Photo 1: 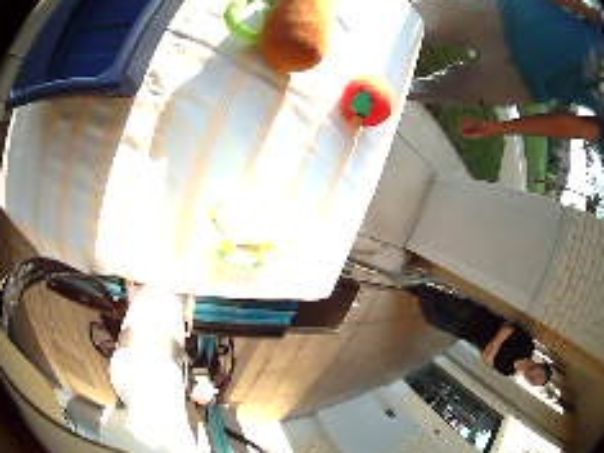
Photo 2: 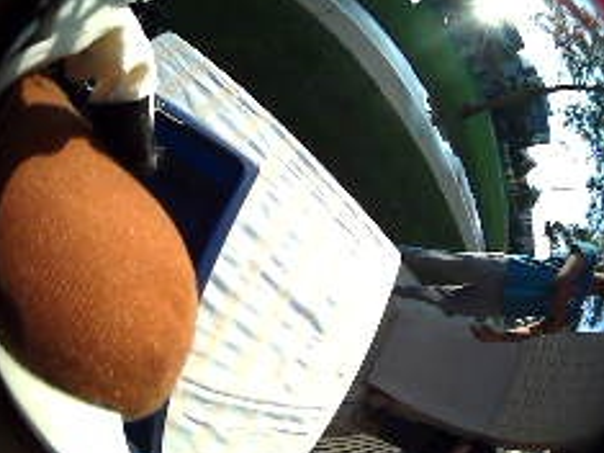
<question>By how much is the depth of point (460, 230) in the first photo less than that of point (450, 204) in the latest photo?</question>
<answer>126.9 cm.</answer>
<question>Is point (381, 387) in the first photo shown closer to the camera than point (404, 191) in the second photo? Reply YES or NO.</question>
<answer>NO.</answer>
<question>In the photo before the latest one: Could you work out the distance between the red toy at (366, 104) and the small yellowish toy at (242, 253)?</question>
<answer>24.4 cm.</answer>
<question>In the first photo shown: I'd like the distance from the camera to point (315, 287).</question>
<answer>35.3 cm.</answer>
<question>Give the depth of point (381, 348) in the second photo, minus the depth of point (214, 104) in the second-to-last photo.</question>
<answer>140.4 cm.</answer>
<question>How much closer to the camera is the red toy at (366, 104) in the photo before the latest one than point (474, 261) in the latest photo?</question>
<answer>77.6 cm.</answer>
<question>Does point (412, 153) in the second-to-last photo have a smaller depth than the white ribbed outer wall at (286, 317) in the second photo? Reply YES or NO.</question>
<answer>NO.</answer>
